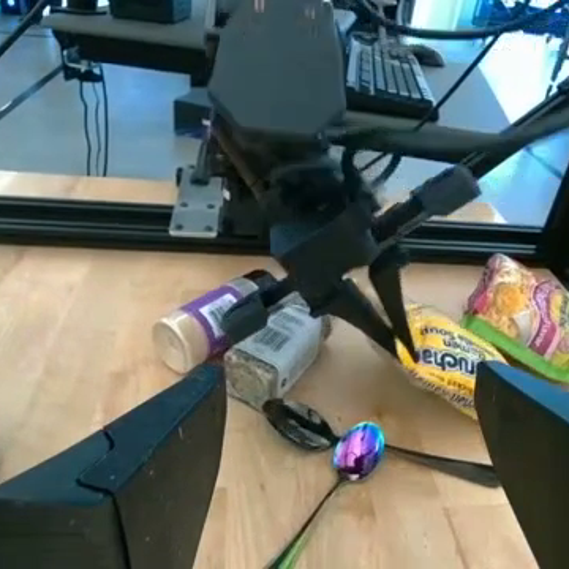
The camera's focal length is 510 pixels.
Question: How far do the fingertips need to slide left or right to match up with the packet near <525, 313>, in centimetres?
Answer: 18.7 cm right.

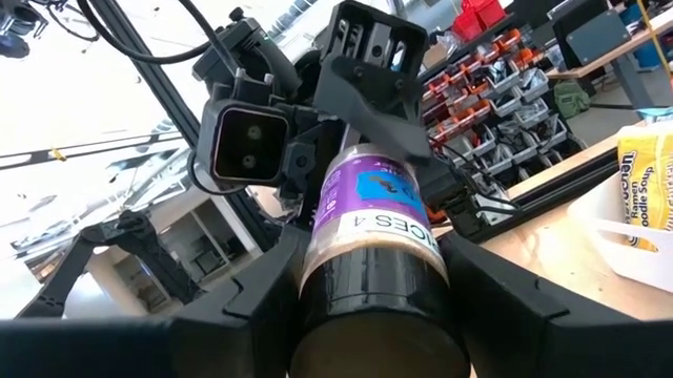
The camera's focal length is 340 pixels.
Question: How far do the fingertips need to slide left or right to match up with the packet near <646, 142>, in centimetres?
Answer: 30.4 cm right.

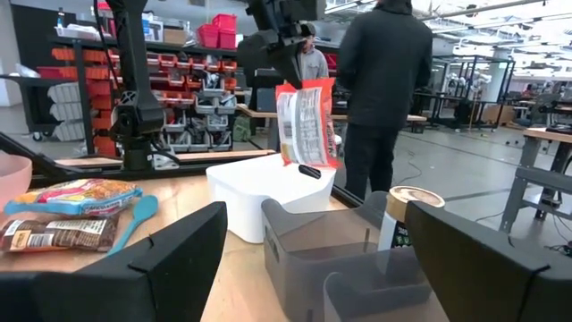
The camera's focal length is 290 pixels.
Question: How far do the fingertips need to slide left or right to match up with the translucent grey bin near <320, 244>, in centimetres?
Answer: 3.6 cm right.

